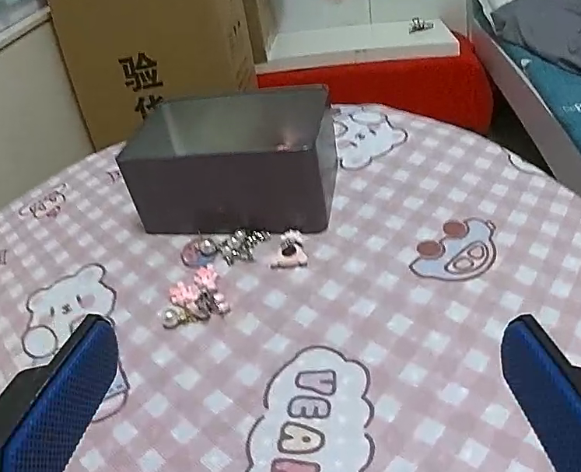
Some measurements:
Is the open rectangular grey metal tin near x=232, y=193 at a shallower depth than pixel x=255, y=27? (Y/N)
Y
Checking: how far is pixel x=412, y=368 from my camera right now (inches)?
approximately 9.4 in
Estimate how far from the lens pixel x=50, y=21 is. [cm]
approximately 106.6 cm
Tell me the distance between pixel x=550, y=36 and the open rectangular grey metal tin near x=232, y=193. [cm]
approximately 123.6 cm
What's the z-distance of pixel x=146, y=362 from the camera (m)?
approximately 0.267 m
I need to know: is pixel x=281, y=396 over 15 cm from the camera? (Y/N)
Y
